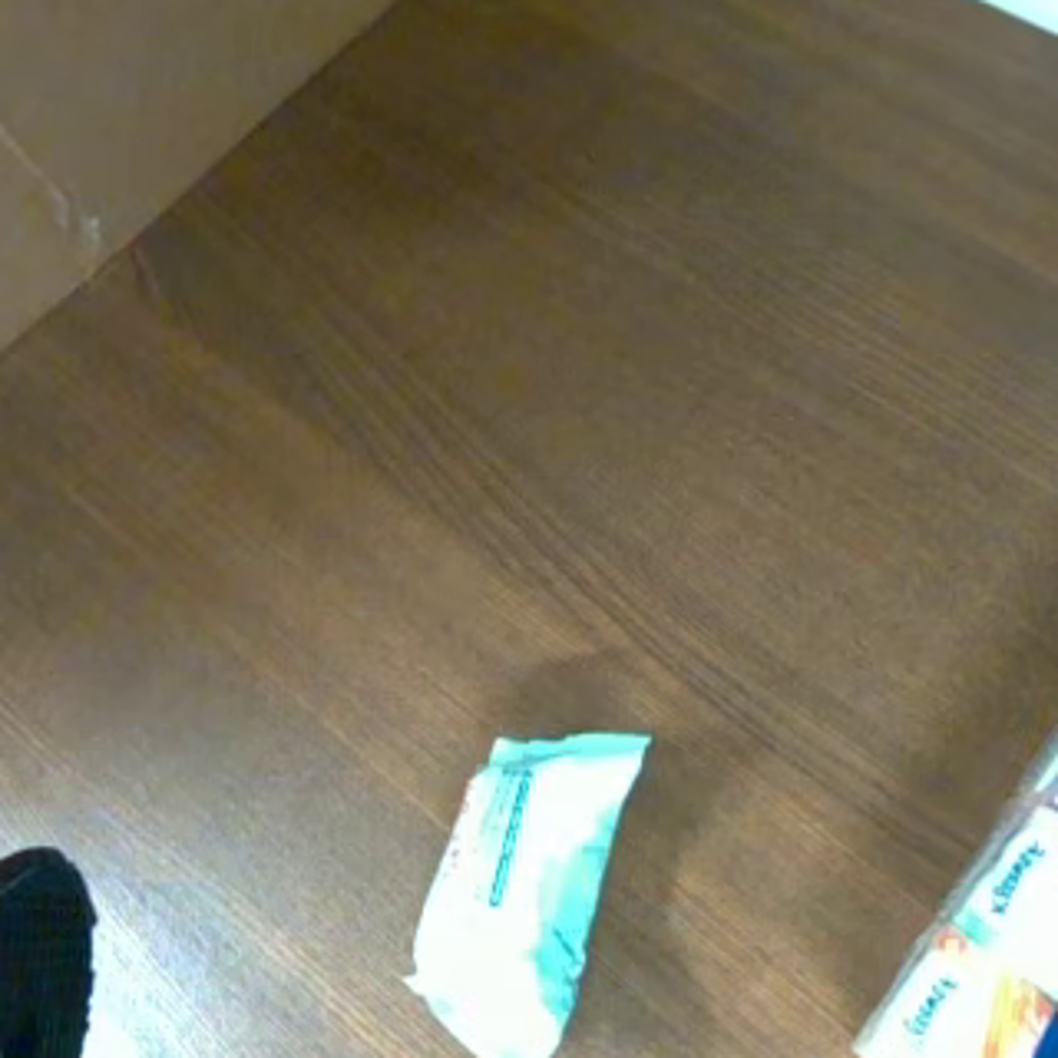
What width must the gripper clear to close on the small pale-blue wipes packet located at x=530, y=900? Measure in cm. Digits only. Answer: 6.1
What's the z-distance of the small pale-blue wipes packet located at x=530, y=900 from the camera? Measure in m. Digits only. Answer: 0.387
